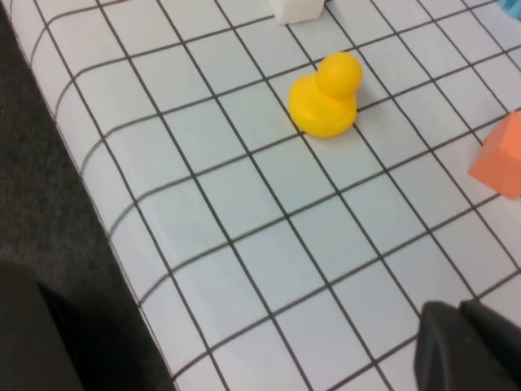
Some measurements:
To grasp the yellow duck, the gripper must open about 5.3 cm.
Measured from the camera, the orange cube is 38.1 cm away.
